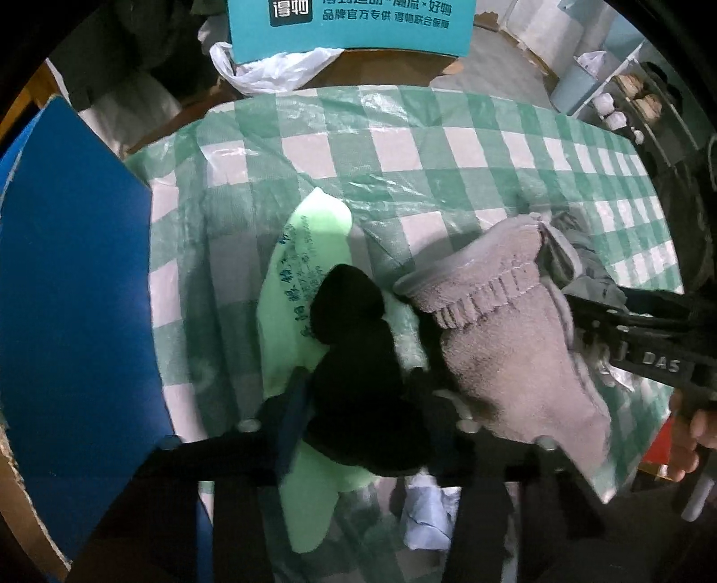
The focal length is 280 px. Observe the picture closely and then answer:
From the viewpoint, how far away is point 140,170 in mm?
135

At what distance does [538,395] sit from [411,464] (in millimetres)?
63

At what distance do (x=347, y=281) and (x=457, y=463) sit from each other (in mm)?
83

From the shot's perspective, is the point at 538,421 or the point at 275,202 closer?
the point at 538,421

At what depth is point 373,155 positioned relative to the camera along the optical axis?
0.160 m

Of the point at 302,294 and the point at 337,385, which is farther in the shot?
the point at 302,294

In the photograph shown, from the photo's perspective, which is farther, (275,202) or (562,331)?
(275,202)

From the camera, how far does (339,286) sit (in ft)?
0.390

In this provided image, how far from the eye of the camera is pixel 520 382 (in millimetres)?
96

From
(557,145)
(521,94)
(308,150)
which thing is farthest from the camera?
(521,94)

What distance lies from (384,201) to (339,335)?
0.090 metres

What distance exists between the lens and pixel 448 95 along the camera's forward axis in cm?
16.3

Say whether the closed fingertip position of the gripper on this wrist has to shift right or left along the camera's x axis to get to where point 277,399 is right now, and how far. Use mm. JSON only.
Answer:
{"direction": "left", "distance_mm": 28}

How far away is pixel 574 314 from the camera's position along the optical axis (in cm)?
13.0

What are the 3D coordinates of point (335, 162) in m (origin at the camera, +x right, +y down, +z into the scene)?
(-0.013, -0.087, 0.155)

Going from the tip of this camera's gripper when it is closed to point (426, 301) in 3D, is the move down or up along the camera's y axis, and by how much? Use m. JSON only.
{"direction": "up", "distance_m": 0.035}

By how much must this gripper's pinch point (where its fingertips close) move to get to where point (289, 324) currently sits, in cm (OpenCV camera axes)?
(-3.3, -2.4, 0.1)

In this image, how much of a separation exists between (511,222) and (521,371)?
0.063 metres

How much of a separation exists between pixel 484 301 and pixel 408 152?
0.391 ft

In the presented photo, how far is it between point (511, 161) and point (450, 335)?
0.556 ft

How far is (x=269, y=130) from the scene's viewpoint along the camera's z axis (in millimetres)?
145

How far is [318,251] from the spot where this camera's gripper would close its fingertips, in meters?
0.063

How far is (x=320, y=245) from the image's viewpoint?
0.136 m

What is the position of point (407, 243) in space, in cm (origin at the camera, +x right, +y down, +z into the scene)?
(3.0, -3.5, 15.8)

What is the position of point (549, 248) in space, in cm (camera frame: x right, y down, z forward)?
(8.9, -2.5, 10.3)

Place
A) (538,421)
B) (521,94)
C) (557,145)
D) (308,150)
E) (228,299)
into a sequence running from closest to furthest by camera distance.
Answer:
1. (538,421)
2. (228,299)
3. (308,150)
4. (557,145)
5. (521,94)

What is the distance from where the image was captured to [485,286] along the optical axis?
104 millimetres
